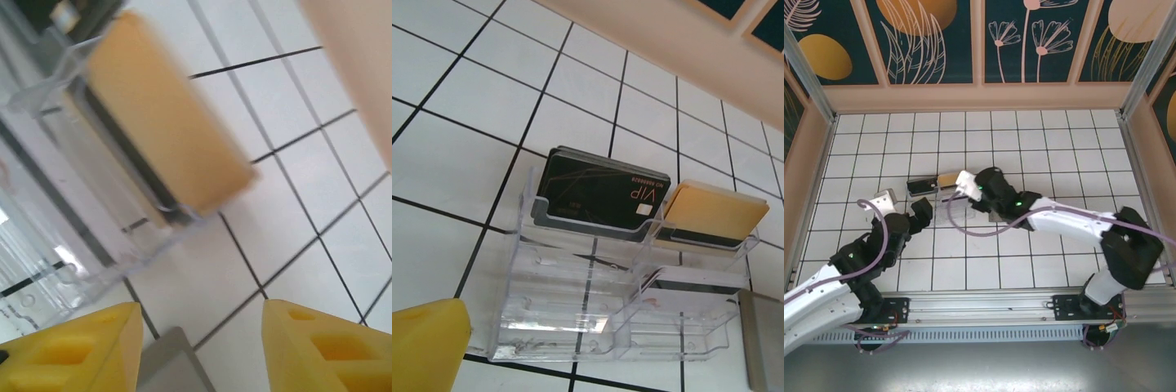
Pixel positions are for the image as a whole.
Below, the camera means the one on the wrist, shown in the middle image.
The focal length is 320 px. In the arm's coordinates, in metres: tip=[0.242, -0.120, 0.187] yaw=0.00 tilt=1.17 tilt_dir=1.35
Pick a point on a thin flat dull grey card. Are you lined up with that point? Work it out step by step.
Thin flat dull grey card: at (768, 347)
Where the gripper would land if lowered straight down: (506, 386)
Error right in the image ≈ 0.252 m
Error up in the image ≈ 0.049 m
Image right, in the arm's axes = (cos(yaw), sin(yaw)) = (cos(0.00), sin(0.00)) = (1.000, 0.000)
Image up, in the arm's axes = (-sin(yaw), cos(yaw)) = (0.000, 1.000)
Move = error right × image right + error up × image up = 0.252 × (1.000, 0.000) + 0.049 × (0.000, 1.000) = (0.252, 0.049) m
Target = tip + move = (0.242, -0.120) + (0.252, 0.049) = (0.494, -0.071) m
Distance to move = √(0.252² + 0.049²) = 0.257 m
Lined up (within 0.02 m)? 0.257 ≥ 0.02, so no
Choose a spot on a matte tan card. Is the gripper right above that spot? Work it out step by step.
Matte tan card: at (714, 214)
Where the gripper would land if lowered straight down: (506, 386)
Error right in the image ≈ 0.114 m
Error up in the image ≈ 0.114 m
Image right, in the arm's axes = (cos(yaw), sin(yaw)) = (cos(0.00), sin(0.00)) = (1.000, 0.000)
Image up, in the arm's axes = (-sin(yaw), cos(yaw)) = (0.000, 1.000)
Move = error right × image right + error up × image up = 0.114 × (1.000, 0.000) + 0.114 × (0.000, 1.000) = (0.114, 0.114) m
Target = tip + move = (0.242, -0.120) + (0.114, 0.114) = (0.356, -0.006) m
Distance to move = √(0.114² + 0.114²) = 0.161 m
Lined up (within 0.02 m)? 0.161 ≥ 0.02, so no
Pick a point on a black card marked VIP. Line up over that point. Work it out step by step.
Black card marked VIP: at (601, 192)
Where the gripper would land if lowered straight down: (506, 386)
Error right in the image ≈ 0.021 m
Error up in the image ≈ 0.106 m
Image right, in the arm's axes = (cos(yaw), sin(yaw)) = (cos(0.00), sin(0.00)) = (1.000, 0.000)
Image up, in the arm's axes = (-sin(yaw), cos(yaw)) = (0.000, 1.000)
Move = error right × image right + error up × image up = 0.021 × (1.000, 0.000) + 0.106 × (0.000, 1.000) = (0.021, 0.106) m
Target = tip + move = (0.242, -0.120) + (0.021, 0.106) = (0.263, -0.014) m
Distance to move = √(0.021² + 0.106²) = 0.108 m
Lined up already (within 0.02 m)? 0.108 ≥ 0.02, so no
